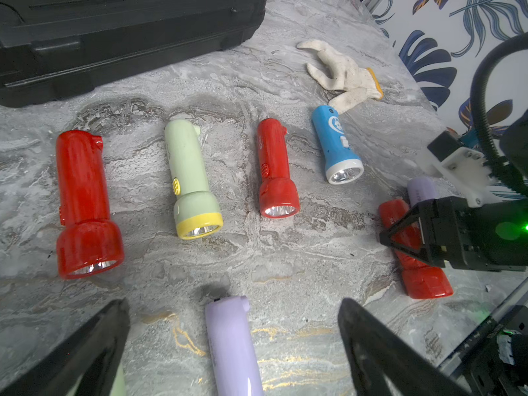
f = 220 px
lateral/vertical alignment correction for the lilac flashlight at x=237, y=376
No need to be exact. Use a full sentence.
=> Relative to where the gripper currently aims, the lilac flashlight at x=237, y=376 lies 3 mm right and 122 mm down.
Which way must you shift to be aligned with the blue flashlight at x=343, y=168: left or right? Use a full sentence.
=> To line up with the blue flashlight at x=343, y=168, the gripper must shift right.
please estimate depth for the blue flashlight at x=343, y=168
No need to be exact. Use a full sentence.
=> From the viewpoint of this photo, the blue flashlight at x=343, y=168 is 293 mm away.
How far ahead along the tool axis is the lilac flashlight at x=237, y=376 from the TCP? No need to be exact. Use a full sentence.
=> The approach depth from the fingertips to the lilac flashlight at x=237, y=376 is about 34 mm.
